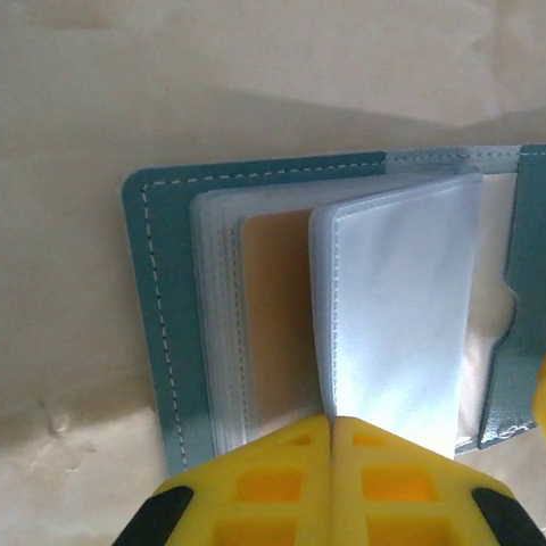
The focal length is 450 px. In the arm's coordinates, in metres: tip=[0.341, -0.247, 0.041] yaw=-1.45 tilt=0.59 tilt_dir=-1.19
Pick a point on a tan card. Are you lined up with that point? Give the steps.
Tan card: at (273, 325)
Where the gripper would land: (307, 415)
Error right in the image: about -0.007 m
Error up in the image: about 0.023 m
Image right, in the arm's axes = (cos(yaw), sin(yaw)) = (cos(-1.45), sin(-1.45)) = (0.121, -0.993)
Image up, in the arm's axes = (-sin(yaw), cos(yaw)) = (0.993, 0.121)
Move = error right * image right + error up * image up = -0.007 * (0.121, -0.993) + 0.023 * (0.993, 0.121) = (0.022, 0.010) m
Goal = tip + move = (0.341, -0.247) + (0.022, 0.010) = (0.363, -0.237) m
Distance to move = sqrt(0.022^2 + 0.010^2) = 0.024 m
Lined up (within 0.02 m)? 0.024 >= 0.02, so no
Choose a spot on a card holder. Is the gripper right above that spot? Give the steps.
Card holder: at (159, 307)
Where the gripper would land: (307, 415)
Error right in the image: about -0.027 m
Error up in the image: about 0.026 m
Image right, in the arm's axes = (cos(yaw), sin(yaw)) = (cos(-1.45), sin(-1.45)) = (0.121, -0.993)
Image up, in the arm's axes = (-sin(yaw), cos(yaw)) = (0.993, 0.121)
Move = error right * image right + error up * image up = -0.027 * (0.121, -0.993) + 0.026 * (0.993, 0.121) = (0.023, 0.030) m
Goal = tip + move = (0.341, -0.247) + (0.023, 0.030) = (0.364, -0.217) m
Distance to move = sqrt(0.023^2 + 0.030^2) = 0.038 m
Lined up (within 0.02 m)? 0.038 >= 0.02, so no
